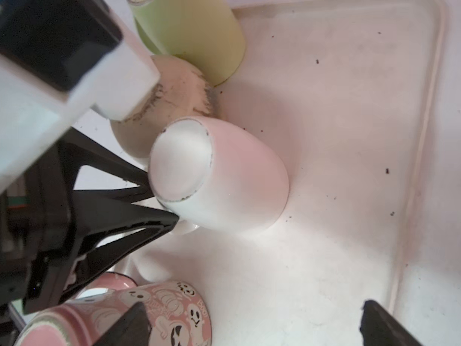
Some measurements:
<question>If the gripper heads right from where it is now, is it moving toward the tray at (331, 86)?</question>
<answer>yes</answer>
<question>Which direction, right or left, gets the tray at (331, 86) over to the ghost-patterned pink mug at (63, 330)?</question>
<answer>left</answer>
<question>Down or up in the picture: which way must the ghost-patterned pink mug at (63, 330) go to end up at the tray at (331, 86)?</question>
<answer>up</answer>
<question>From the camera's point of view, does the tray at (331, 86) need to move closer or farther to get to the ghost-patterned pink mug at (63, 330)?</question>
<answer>closer</answer>
